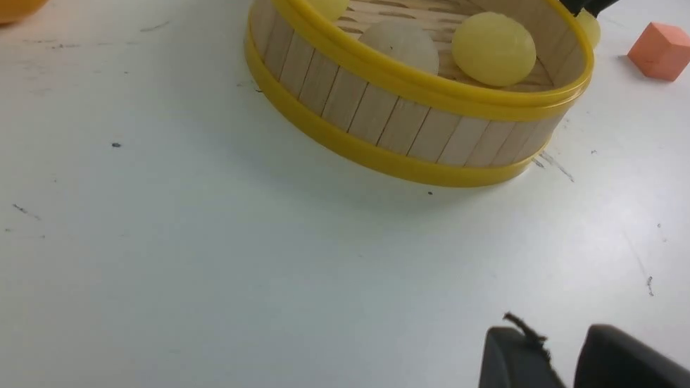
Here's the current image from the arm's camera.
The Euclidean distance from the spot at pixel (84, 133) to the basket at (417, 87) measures 17.5 cm.
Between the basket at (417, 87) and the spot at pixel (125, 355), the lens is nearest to the spot at pixel (125, 355).
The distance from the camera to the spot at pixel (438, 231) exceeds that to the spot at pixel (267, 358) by 9.3 cm.
